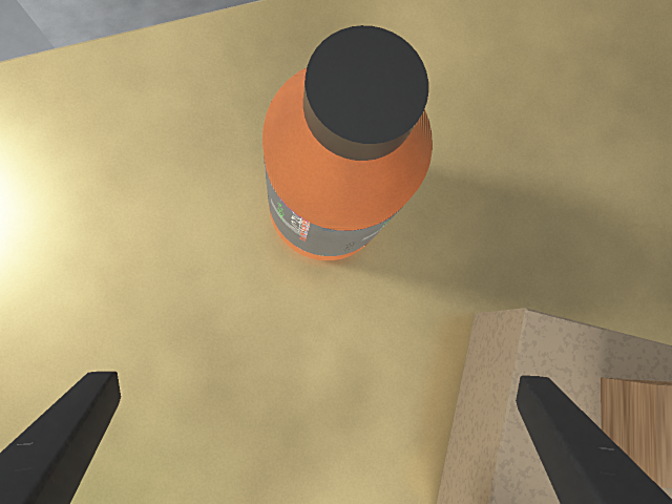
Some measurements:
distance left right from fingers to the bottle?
0.6 centimeters right
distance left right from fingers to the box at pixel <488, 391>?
6.4 centimeters right
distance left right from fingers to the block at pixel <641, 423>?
10.0 centimeters right
